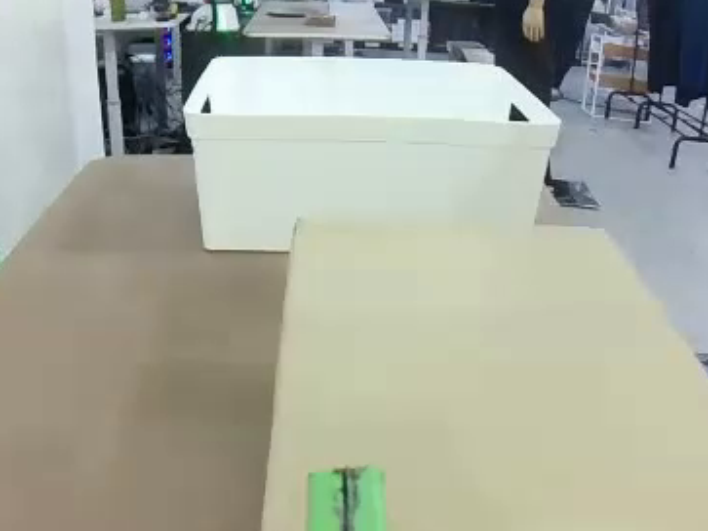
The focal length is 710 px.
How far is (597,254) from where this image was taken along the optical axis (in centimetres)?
44.0

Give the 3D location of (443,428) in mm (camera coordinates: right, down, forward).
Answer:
(38, 68, 291)

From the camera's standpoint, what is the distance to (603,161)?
12.872 ft

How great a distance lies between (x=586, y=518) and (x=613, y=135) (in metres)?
4.510

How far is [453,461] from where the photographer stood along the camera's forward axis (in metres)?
0.273

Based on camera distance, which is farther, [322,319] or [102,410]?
[102,410]

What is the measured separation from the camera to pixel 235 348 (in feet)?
1.778

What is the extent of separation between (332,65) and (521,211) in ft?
0.976

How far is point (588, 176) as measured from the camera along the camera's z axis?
3668 mm

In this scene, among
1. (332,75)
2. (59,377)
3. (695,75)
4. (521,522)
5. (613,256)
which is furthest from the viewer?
(695,75)

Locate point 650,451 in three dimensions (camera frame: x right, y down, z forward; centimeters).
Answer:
(12.8, 7.8, 27.9)

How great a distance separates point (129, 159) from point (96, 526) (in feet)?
2.097

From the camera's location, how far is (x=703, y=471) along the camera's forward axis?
268 mm

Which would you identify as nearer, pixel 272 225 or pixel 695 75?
pixel 272 225

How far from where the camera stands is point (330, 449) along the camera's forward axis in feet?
0.908

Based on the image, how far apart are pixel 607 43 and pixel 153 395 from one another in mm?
4792

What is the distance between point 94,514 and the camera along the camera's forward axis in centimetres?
38.1

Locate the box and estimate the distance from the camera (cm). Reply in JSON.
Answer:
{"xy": [490, 405], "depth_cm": 30.6}
